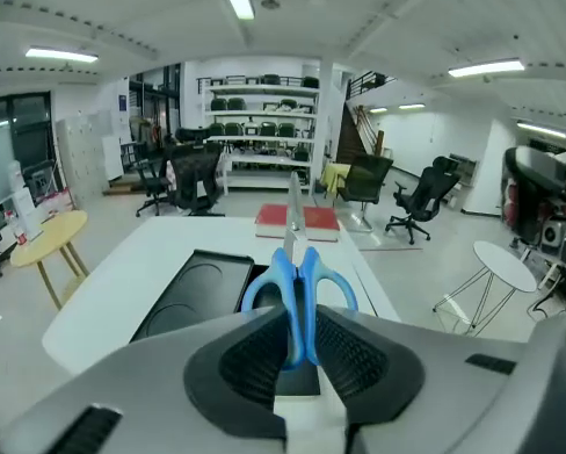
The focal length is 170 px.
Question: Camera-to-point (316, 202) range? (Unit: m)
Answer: 3.13

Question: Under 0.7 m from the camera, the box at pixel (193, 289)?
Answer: yes

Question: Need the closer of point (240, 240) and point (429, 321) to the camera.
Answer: point (240, 240)

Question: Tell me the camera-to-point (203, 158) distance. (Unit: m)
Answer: 1.63

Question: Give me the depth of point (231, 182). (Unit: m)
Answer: 3.38

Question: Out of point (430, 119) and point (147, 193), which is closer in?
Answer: point (147, 193)

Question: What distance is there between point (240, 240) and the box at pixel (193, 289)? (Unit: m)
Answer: 0.27

